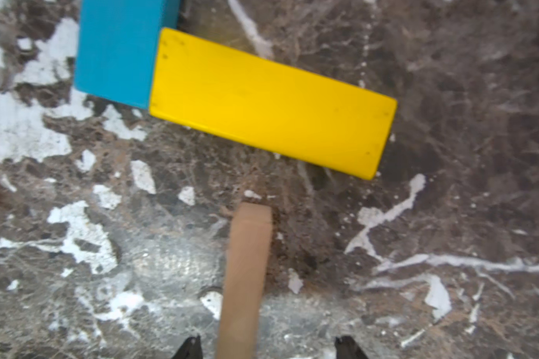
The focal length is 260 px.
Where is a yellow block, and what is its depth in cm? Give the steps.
Pixel: (266, 104)
Opposite edges: (155, 70), (385, 140)
Size in pixels = sqrt((385 - 155)**2 + (140 - 70)**2) = 240 px
Real size ~ 9.0 cm
Depth = focal length * real size / size in pixels = 260 * 9.0 / 240 = 9.8 cm
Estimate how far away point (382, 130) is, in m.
0.100
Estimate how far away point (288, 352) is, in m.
0.135
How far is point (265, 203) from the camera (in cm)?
12.1
